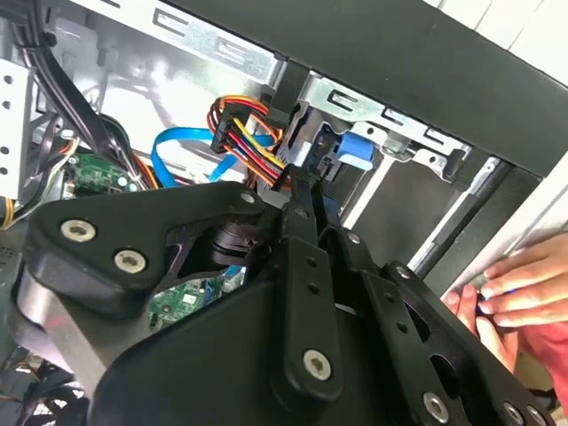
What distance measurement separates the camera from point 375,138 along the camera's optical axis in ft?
0.528

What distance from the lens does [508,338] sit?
43.5 cm

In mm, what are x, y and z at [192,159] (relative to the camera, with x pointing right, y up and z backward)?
(-83, 48, -325)

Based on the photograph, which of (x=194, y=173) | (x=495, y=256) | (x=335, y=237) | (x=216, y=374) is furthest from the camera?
(x=495, y=256)

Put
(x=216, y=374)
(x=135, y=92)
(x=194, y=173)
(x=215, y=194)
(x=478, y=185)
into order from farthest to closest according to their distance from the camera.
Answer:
(x=135, y=92) → (x=194, y=173) → (x=478, y=185) → (x=215, y=194) → (x=216, y=374)

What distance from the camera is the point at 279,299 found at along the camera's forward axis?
79mm

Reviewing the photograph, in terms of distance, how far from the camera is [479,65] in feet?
0.441

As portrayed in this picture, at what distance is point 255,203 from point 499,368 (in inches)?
3.17

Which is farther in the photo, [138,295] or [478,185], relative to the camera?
[478,185]

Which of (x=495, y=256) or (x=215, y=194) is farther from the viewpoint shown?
(x=495, y=256)

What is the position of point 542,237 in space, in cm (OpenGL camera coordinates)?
(31.2, -3.1, -41.7)

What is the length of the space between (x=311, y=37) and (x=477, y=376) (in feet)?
0.382

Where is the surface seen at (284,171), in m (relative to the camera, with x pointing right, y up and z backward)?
(0.001, 0.017, -0.153)

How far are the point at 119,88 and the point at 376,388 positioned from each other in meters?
0.300

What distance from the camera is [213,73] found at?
290 millimetres

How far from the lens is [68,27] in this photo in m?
0.211

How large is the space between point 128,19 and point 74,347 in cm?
10.8

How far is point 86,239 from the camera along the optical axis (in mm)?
68

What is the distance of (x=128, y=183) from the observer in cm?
31.3

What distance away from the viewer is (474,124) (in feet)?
0.479

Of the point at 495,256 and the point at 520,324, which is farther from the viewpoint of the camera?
the point at 495,256

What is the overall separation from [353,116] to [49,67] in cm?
13.9

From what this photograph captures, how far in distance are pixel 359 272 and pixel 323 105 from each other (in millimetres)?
72
